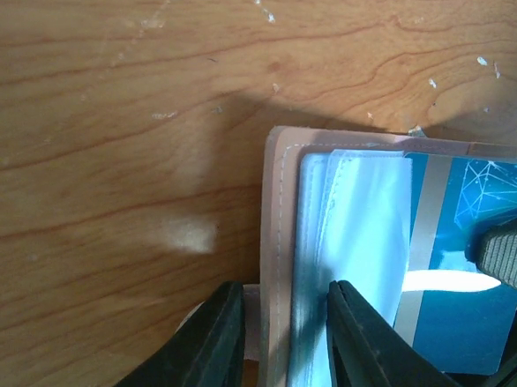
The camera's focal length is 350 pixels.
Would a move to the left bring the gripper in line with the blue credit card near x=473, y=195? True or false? False
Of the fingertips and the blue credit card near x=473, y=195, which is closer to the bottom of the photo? The fingertips are closer to the bottom edge than the blue credit card near x=473, y=195.
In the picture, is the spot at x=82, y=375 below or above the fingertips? In the picture, the spot at x=82, y=375 is below the fingertips.
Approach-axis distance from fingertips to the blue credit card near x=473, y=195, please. 3.3 cm along the approach axis.
